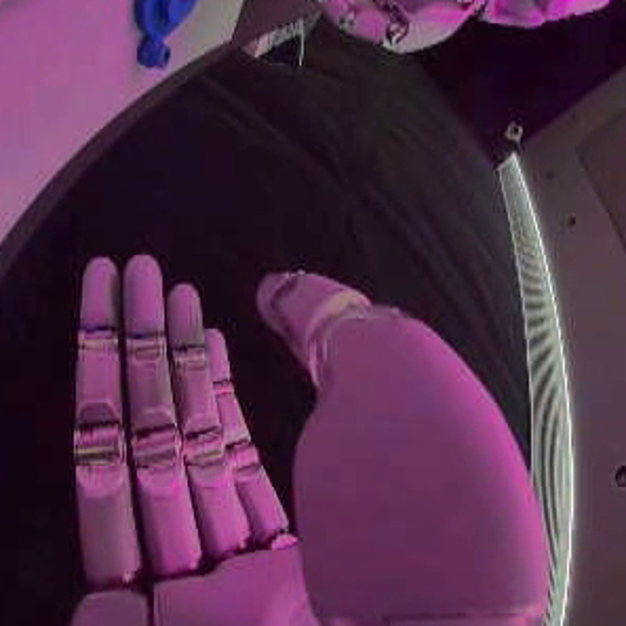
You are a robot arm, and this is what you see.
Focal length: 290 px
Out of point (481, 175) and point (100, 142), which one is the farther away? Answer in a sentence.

Point (481, 175) is further.

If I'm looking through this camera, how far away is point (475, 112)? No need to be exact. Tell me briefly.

Approximately 2.2 metres.

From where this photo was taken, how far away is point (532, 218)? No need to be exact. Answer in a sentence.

I'd estimate 1.8 metres.

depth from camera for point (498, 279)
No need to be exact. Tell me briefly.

Maybe 1.5 metres.

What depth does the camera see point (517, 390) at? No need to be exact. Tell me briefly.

Close to 1.3 metres.

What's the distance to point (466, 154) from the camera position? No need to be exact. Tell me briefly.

Roughly 1.9 metres from the viewpoint.

